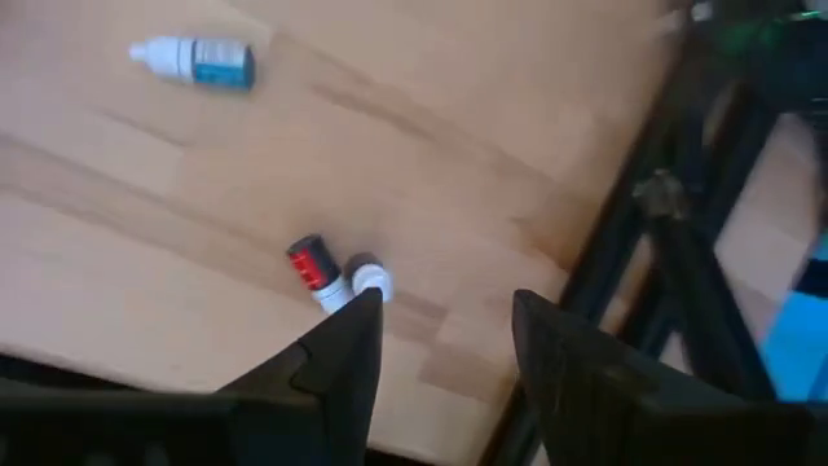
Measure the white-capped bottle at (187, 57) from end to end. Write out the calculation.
Actual span ≈ 5.3 cm
Opposite edges: (130, 49), (254, 67)
Span in the image = sqrt((254 - 130)^2 + (67 - 49)^2) = 125 px
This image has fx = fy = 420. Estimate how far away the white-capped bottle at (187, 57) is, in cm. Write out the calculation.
Depth = focal length * actual span / span in the image = 420 * 5.3 / 125 = 17.8 cm
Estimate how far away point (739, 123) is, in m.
0.251
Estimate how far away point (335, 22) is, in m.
0.203
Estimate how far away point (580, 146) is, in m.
0.248
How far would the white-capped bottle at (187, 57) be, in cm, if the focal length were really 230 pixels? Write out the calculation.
Depth = focal length * actual span / span in the image = 230 * 5.3 / 125 = 9.8 cm
